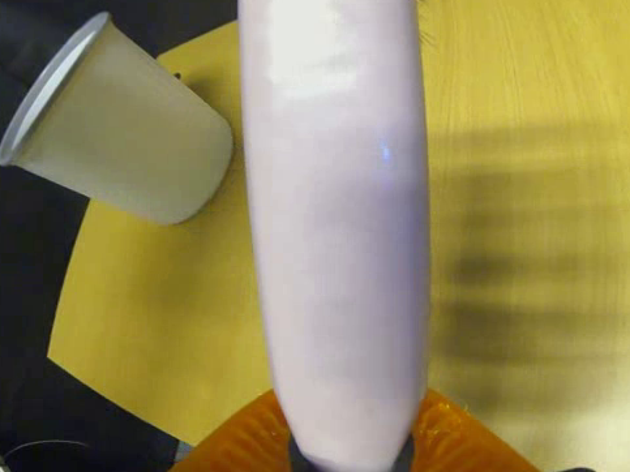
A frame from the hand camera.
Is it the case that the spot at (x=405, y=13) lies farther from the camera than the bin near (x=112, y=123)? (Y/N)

N

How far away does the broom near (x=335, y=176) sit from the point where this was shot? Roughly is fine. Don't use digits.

three inches

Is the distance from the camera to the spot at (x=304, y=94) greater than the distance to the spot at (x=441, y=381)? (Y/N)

N

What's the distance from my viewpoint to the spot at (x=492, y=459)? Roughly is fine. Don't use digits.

three inches

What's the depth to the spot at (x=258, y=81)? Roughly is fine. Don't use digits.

three inches

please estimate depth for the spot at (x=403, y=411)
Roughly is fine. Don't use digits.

four inches

